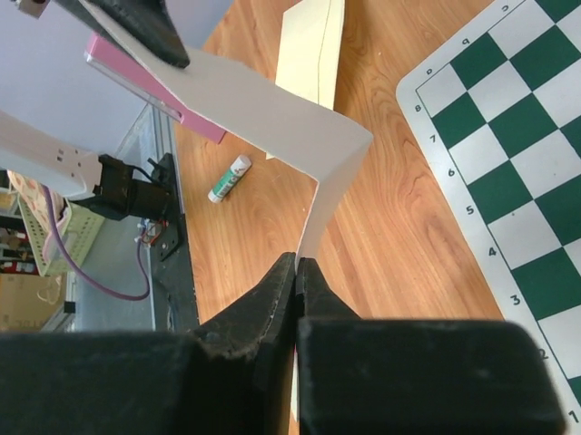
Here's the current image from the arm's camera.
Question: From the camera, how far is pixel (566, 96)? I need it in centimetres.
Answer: 25.9

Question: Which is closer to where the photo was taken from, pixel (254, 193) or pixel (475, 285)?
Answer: pixel (475, 285)

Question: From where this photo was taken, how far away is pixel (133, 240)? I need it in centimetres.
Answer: 77.8

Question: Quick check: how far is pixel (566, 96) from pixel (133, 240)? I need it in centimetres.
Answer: 73.1

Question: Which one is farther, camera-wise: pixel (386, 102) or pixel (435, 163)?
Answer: pixel (386, 102)

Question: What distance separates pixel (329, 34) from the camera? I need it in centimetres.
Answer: 46.7

